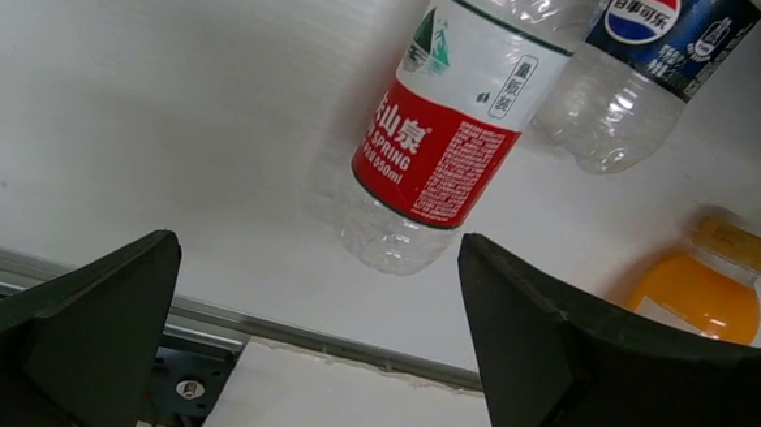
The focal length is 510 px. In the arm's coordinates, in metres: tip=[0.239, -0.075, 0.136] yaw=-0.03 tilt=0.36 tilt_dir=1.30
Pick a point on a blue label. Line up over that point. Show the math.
Blue label: pixel (673, 21)
Spot straight below the gripper: (303, 90)
Offset right in the picture ~ 0.145 m
Offset up in the picture ~ 0.045 m
Picture right, in the arm's axes = (cos(yaw), sin(yaw)) = (cos(-0.03), sin(-0.03)) = (1.000, -0.030)
Picture up, in the arm's axes = (-sin(yaw), cos(yaw)) = (0.030, 1.000)
Move = offset right * picture right + offset up * picture up = 0.145 * (1.000, -0.030) + 0.045 * (0.030, 1.000) = (0.146, 0.041) m
Target = tip + move = (0.239, -0.075) + (0.146, 0.041) = (0.385, -0.034) m
Distance to move = sqrt(0.146**2 + 0.041**2) = 0.152 m
Lined up before the move (within 0.02 m)? 0.152 >= 0.02, so no
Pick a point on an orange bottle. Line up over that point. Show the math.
Orange bottle: pixel (699, 290)
Spot straight below the gripper: (303, 90)
Offset right in the picture ~ 0.230 m
Offset up in the picture ~ -0.116 m
Picture right, in the arm's axes = (cos(yaw), sin(yaw)) = (cos(-0.03), sin(-0.03)) = (1.000, -0.030)
Picture up, in the arm's axes = (-sin(yaw), cos(yaw)) = (0.030, 1.000)
Move = offset right * picture right + offset up * picture up = 0.230 * (1.000, -0.030) + (-0.116) * (0.030, 1.000) = (0.227, -0.123) m
Target = tip + move = (0.239, -0.075) + (0.227, -0.123) = (0.466, -0.198) m
Distance to move = sqrt(0.227**2 + (-0.123)**2) = 0.258 m
Lined up before the move (within 0.02 m)? 0.258 >= 0.02, so no
